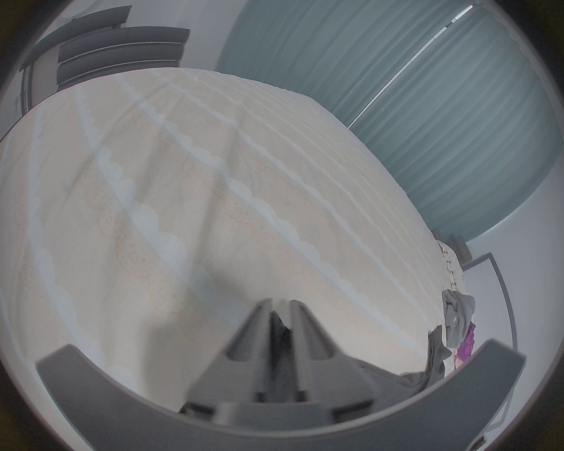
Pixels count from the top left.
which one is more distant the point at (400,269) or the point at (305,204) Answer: the point at (400,269)
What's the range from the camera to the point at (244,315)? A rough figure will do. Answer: 8 cm
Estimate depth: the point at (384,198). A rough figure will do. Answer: 38 cm
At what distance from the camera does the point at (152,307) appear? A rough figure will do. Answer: 6 cm
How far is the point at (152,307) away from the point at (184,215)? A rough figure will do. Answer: 6 cm
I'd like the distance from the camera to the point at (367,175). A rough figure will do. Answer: 40 cm
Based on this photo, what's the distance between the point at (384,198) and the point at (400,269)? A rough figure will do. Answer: 24 cm
